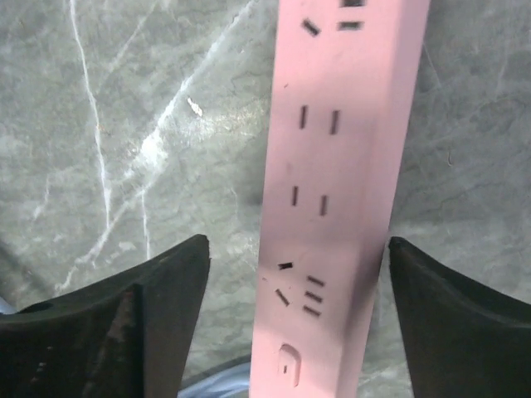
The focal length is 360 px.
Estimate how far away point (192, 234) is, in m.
0.180
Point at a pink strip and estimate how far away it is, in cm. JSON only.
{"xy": [348, 47], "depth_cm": 10.2}
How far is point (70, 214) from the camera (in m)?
0.185
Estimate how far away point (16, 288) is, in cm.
20.6
